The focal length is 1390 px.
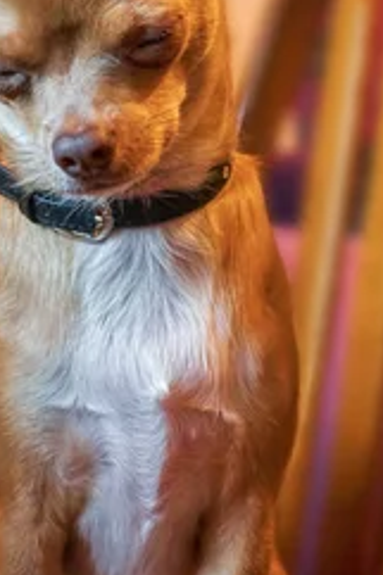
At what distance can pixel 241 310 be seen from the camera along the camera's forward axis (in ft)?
1.66

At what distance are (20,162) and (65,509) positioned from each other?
127mm

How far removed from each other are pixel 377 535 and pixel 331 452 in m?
0.06

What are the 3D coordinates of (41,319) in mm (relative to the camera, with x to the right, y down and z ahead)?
(-54, 12, 499)

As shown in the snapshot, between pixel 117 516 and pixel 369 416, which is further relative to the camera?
pixel 369 416

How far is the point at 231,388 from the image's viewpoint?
1.64ft

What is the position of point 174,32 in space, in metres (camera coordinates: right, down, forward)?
(-0.01, -0.09, 0.48)

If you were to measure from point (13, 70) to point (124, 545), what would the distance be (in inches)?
6.9

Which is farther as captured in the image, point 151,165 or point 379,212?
point 379,212

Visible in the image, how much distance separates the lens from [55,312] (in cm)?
50

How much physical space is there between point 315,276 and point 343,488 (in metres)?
0.14

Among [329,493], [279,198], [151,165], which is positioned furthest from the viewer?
[279,198]

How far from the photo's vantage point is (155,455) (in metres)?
0.49

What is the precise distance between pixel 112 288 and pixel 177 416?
0.05 metres

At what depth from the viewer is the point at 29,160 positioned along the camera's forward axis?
0.48 metres

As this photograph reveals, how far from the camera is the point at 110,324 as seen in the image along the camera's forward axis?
19.4 inches

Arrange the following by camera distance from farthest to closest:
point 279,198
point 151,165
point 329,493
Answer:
point 279,198
point 329,493
point 151,165

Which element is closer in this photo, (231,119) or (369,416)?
(231,119)

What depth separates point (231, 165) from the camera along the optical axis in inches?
20.8

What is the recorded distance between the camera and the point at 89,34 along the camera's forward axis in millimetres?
469

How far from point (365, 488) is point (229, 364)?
27cm

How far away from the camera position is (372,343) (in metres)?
0.77

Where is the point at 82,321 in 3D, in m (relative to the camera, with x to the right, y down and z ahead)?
(-0.04, 0.01, 0.49)
